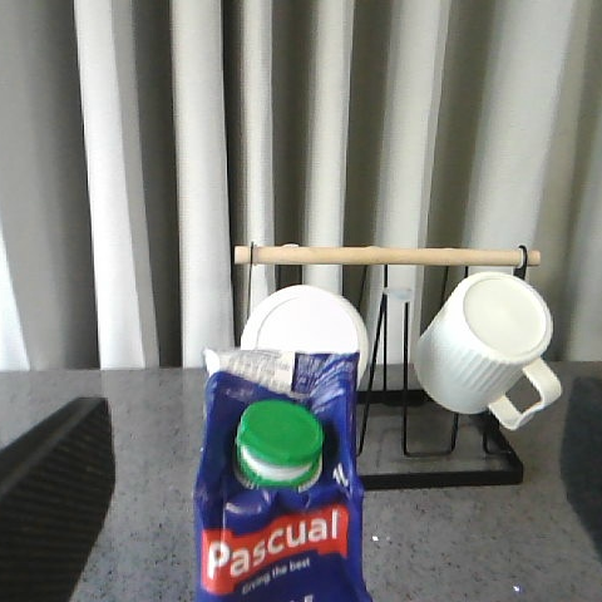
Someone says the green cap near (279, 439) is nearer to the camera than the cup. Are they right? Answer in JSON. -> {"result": "yes"}
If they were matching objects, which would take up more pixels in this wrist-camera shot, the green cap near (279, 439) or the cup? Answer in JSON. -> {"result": "the green cap"}
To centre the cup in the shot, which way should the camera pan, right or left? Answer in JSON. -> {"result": "right"}
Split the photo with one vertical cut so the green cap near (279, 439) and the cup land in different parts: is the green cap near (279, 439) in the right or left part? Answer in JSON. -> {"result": "left"}
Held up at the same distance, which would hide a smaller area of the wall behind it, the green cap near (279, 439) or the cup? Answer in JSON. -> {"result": "the green cap"}
